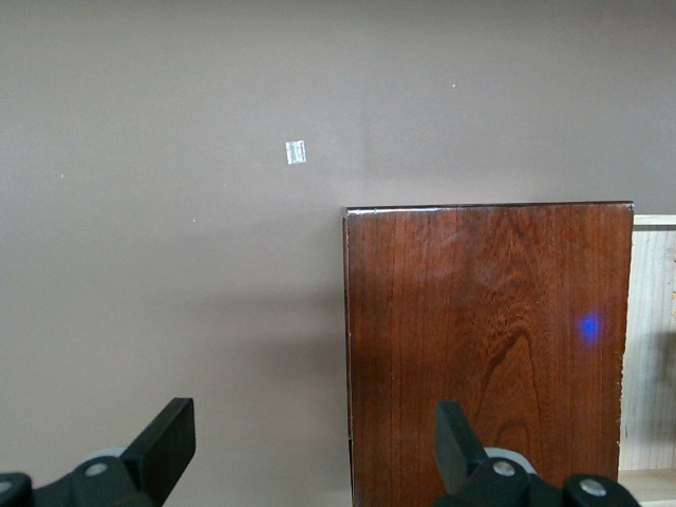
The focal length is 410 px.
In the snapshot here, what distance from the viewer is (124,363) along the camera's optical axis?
575 millimetres

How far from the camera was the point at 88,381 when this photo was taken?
576 mm

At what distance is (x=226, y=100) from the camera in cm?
53.8

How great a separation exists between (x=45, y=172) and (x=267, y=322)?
35.8 centimetres

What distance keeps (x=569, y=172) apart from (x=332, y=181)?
1.080 feet

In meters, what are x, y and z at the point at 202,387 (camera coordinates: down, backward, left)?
(0.184, -0.582, 0.198)

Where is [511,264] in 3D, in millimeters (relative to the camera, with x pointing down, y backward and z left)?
(6, -362, -151)

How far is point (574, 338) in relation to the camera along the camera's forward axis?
37.2cm

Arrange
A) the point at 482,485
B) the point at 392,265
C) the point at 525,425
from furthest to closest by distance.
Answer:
the point at 525,425 > the point at 392,265 > the point at 482,485

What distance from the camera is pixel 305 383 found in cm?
58.6

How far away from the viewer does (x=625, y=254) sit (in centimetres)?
36.4

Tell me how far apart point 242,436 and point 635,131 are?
2.300 ft

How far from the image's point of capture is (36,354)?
569 millimetres

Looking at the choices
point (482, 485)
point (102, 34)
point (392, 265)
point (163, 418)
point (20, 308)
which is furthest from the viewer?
point (20, 308)

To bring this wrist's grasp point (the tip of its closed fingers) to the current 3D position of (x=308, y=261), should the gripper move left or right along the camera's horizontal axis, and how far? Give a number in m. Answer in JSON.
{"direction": "left", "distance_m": 0.034}

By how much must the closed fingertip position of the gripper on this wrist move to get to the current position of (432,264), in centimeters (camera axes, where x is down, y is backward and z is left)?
(-5.7, -19.5, -9.0)

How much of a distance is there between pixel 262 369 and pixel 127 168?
33.0cm

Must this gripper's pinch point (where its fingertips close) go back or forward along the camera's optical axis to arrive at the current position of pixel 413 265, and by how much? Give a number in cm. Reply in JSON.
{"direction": "forward", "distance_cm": 19.5}

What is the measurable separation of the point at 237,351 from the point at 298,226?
0.645ft

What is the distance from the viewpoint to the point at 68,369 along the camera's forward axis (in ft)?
1.880

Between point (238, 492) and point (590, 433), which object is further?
point (238, 492)

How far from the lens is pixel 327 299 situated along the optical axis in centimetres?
57.3

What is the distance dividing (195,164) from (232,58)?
14.6 centimetres

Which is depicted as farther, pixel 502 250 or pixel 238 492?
pixel 238 492

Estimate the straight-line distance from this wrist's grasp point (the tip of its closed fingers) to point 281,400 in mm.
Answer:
453

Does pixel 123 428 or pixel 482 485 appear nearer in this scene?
pixel 482 485

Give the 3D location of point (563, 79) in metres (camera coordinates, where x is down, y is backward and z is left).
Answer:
(-0.241, -0.549, -0.301)
